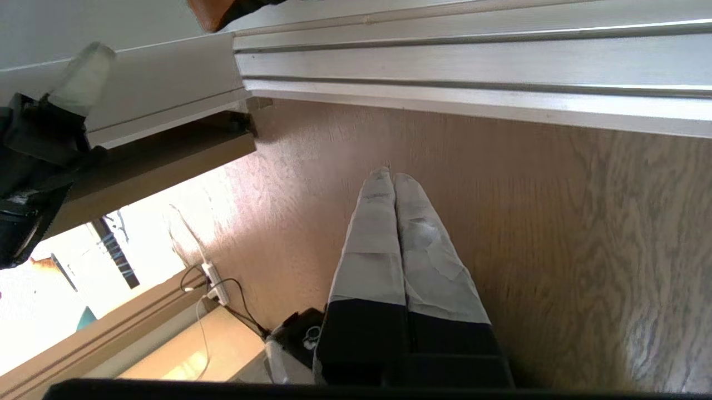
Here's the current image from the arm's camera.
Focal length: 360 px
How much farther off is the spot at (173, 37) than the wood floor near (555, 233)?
about 71mm
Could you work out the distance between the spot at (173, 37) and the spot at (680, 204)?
about 635mm
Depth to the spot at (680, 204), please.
about 337mm
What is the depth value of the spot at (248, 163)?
about 887mm
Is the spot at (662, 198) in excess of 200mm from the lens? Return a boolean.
true
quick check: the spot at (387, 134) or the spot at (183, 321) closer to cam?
the spot at (387, 134)
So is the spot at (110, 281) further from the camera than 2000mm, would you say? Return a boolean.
true
